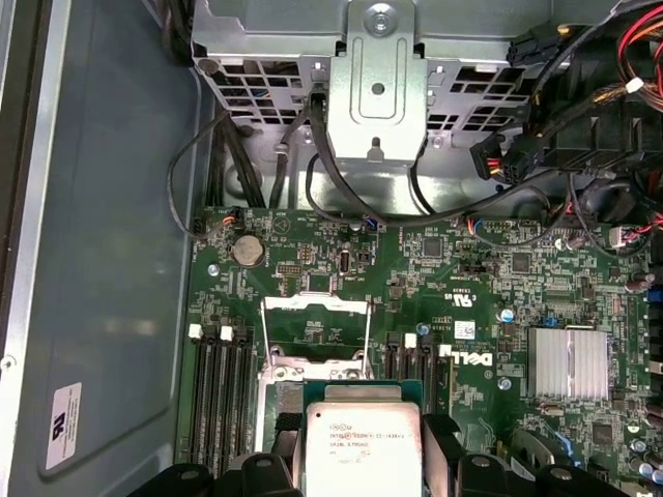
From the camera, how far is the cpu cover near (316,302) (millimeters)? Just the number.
273

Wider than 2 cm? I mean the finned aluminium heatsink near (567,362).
Yes

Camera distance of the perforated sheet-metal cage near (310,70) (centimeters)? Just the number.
22.0

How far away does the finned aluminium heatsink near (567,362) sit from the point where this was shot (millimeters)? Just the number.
248

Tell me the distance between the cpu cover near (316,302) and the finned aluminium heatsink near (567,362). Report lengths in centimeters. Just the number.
16.0

